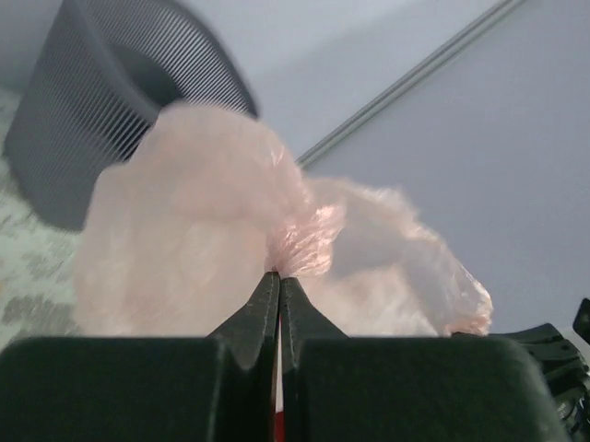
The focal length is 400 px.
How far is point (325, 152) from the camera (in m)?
1.11
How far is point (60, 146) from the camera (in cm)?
48.4
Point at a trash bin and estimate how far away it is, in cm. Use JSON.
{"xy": [132, 57], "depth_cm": 61.7}
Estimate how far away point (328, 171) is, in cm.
109.9
